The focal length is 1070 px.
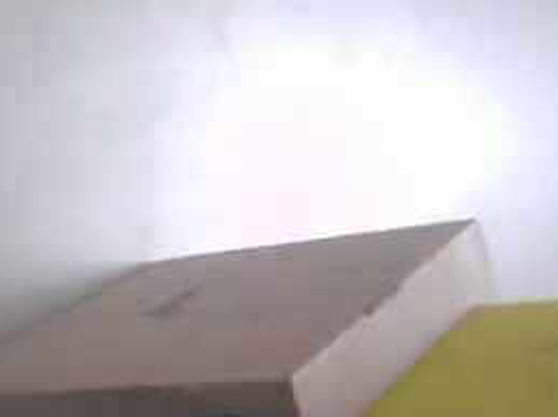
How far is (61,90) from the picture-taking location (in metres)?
0.231

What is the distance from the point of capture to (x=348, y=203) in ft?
1.115

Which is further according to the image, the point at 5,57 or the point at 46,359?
the point at 5,57

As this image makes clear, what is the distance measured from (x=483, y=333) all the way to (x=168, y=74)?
0.119 meters

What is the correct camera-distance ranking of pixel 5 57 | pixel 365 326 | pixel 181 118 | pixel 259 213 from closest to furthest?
pixel 365 326 < pixel 5 57 < pixel 181 118 < pixel 259 213

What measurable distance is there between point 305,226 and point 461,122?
0.467 feet

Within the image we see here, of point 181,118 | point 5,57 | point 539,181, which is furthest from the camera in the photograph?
point 539,181

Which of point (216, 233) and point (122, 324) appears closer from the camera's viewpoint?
point (122, 324)

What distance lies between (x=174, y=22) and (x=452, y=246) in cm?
11.2

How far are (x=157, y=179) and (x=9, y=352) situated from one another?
0.072 meters

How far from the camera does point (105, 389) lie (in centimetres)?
15.5

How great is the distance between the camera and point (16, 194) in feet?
0.706

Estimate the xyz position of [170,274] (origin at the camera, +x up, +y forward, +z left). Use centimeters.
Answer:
(-1.4, 22.7, 2.3)

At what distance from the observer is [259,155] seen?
0.978ft

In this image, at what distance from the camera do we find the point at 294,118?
1.043 feet

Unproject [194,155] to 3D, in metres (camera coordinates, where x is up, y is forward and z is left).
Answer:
(0.014, 0.271, 0.022)

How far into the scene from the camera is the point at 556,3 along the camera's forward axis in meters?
0.572

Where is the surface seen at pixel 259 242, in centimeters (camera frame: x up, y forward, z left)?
(-0.9, 29.2, 0.5)

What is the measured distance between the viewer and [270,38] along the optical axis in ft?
1.023

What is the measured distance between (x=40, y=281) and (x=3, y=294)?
1.1cm

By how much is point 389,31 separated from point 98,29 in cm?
16.3

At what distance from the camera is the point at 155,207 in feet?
0.833

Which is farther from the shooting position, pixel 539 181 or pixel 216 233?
pixel 539 181
